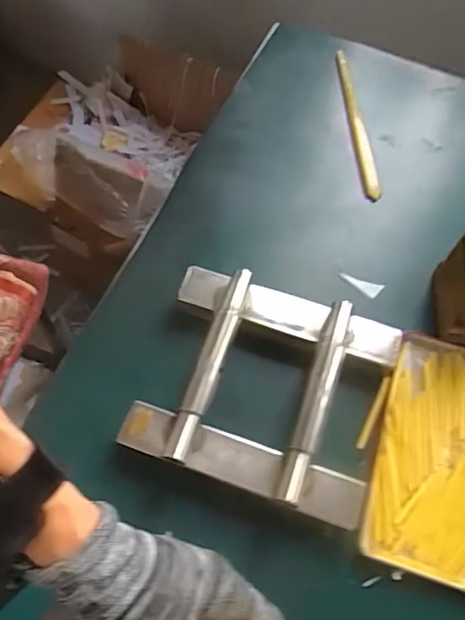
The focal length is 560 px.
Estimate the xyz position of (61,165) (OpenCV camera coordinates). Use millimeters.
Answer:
(-311, -263, 1004)

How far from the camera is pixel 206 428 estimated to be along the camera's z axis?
0.45 metres

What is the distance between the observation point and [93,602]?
0.26 m

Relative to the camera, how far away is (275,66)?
675mm

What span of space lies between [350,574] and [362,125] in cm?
45.7

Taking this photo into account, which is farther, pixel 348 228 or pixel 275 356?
pixel 348 228

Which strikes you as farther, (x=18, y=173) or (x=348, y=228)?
(x=18, y=173)

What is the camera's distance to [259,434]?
1.508 ft

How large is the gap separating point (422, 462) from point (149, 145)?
92.4cm

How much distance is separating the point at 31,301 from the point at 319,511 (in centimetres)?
51.8

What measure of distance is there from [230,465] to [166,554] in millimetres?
165

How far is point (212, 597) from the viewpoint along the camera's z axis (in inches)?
10.88

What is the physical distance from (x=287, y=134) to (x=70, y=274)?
80.7 centimetres

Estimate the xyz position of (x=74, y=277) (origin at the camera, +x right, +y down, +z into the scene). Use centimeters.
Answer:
(-36.9, -7.6, 128.6)

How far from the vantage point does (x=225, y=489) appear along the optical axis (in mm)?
452

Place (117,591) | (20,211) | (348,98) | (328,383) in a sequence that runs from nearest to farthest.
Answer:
(117,591) < (328,383) < (348,98) < (20,211)

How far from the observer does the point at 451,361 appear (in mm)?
520

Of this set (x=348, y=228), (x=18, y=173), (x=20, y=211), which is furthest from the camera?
(x=20, y=211)

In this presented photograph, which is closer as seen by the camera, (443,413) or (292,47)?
(443,413)

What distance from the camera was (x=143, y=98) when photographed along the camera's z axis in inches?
47.59

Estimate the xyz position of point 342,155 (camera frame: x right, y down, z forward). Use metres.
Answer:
(0.117, -0.167, 0.622)

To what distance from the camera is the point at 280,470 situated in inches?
17.15

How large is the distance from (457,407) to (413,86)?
40.0cm
